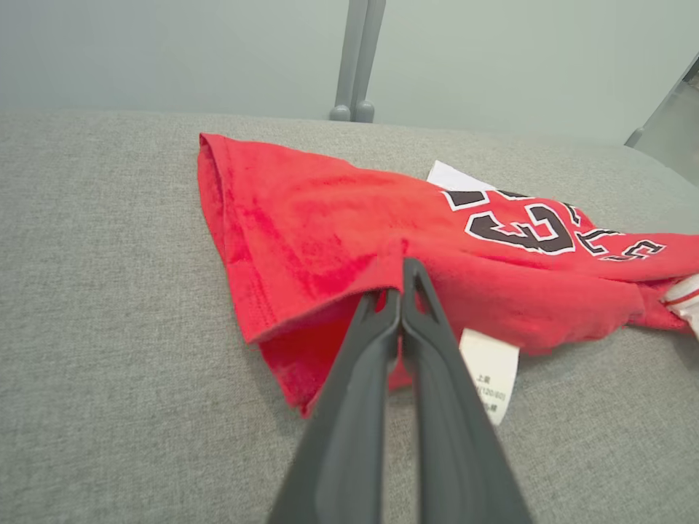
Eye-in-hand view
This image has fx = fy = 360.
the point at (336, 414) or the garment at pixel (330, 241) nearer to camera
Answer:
point at (336, 414)
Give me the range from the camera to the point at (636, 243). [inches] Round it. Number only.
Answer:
9
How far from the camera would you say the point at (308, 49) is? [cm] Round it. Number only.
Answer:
57
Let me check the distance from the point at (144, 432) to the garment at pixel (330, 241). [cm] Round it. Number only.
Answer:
12
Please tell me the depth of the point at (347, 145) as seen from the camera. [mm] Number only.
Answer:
320
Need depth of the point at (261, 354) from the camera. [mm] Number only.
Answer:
173
